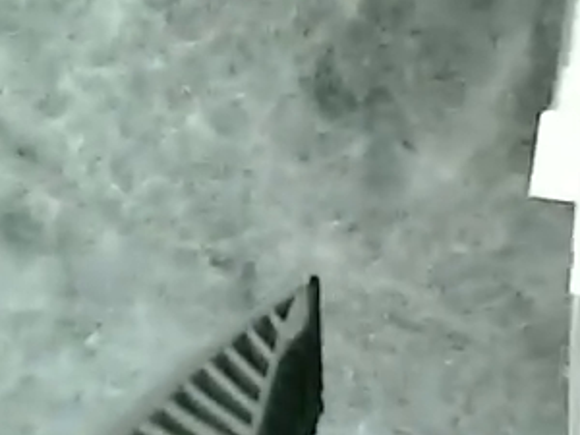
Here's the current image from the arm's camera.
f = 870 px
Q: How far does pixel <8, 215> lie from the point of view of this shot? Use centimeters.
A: Pixel <8, 215> is at a depth of 17.8 centimeters.
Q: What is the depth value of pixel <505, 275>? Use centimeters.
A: Measured from the camera, pixel <505, 275> is 16.3 centimeters away.
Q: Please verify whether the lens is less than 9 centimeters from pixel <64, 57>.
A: No
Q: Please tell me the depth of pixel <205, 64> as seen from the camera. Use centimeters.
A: From the viewpoint of this photo, pixel <205, 64> is 16.7 centimeters away.
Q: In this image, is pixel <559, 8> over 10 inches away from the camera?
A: No
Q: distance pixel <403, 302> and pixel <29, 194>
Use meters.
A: A straight line from pixel <403, 302> to pixel <29, 194> would be 0.075 meters long.
